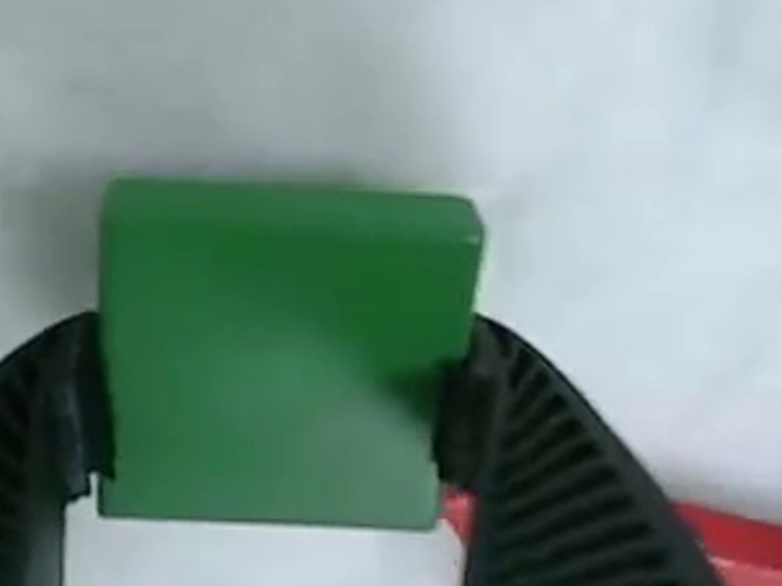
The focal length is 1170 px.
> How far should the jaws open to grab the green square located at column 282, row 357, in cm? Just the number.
3.6
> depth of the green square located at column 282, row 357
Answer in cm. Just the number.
11.8
